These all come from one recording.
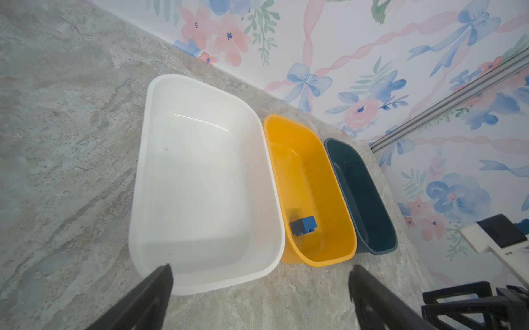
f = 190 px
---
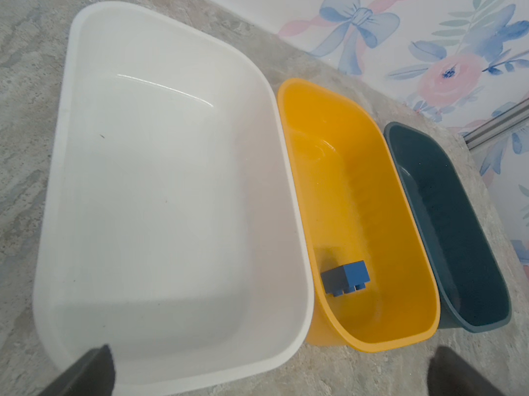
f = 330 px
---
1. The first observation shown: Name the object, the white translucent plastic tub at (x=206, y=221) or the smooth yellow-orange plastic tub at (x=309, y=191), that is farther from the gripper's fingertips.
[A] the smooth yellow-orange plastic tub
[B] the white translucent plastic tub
[A]
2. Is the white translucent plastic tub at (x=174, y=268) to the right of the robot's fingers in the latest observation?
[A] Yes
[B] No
[B]
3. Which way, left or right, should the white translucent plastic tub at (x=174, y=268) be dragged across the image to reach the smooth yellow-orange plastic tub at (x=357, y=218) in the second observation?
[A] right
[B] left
[A]
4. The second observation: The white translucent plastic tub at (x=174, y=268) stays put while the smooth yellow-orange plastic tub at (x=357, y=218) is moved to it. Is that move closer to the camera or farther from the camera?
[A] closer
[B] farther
[A]
